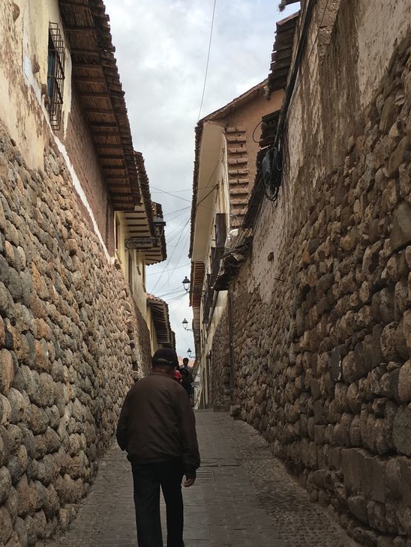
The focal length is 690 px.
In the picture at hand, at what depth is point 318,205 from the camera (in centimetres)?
655

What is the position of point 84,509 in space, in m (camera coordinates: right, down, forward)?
(-1.09, 2.13, 6.14)

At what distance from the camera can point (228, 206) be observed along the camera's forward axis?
1634 cm

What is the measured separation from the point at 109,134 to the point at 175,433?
6935 mm

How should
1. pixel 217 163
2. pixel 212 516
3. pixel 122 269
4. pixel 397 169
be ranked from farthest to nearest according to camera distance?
pixel 217 163
pixel 122 269
pixel 212 516
pixel 397 169

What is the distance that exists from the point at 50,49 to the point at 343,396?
5.09 m

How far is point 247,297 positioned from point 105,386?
4.29m

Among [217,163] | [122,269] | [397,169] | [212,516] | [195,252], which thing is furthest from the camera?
[195,252]

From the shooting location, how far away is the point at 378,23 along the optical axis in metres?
4.74

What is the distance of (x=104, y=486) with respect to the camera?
707 centimetres

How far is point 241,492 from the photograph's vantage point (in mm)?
6757

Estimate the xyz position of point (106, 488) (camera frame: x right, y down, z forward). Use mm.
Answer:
(-1007, 2202, 6979)

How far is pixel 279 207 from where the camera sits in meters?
9.07

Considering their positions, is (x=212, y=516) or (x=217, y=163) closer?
(x=212, y=516)

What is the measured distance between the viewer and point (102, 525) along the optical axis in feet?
18.6

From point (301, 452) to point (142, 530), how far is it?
262 centimetres

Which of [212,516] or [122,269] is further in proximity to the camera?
[122,269]

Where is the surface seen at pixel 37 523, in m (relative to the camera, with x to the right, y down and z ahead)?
(-1.14, 1.70, 4.61)

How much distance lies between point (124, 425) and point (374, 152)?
2.55 metres

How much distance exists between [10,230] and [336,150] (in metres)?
2.77

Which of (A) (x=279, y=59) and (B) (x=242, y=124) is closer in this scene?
(A) (x=279, y=59)

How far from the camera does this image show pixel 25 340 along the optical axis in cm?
490

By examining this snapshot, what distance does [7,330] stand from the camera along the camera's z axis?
4506mm
